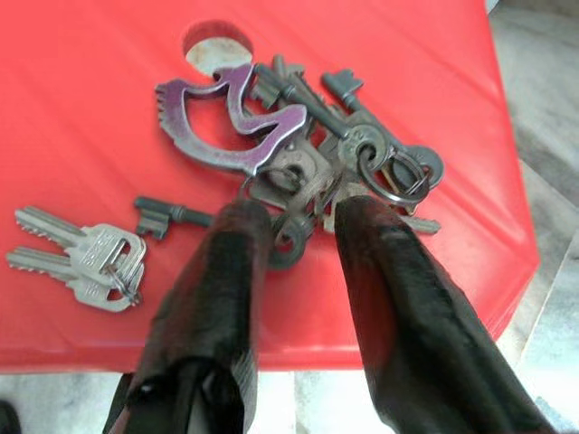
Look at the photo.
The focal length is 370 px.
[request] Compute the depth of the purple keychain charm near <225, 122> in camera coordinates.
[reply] 14.3 cm.
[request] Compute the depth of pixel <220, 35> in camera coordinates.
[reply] 16.1 cm.
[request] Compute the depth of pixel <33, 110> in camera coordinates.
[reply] 13.2 cm.
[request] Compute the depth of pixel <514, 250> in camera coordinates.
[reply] 13.8 cm.
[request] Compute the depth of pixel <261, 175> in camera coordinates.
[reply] 12.8 cm.
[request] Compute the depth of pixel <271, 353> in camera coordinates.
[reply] 10.9 cm.
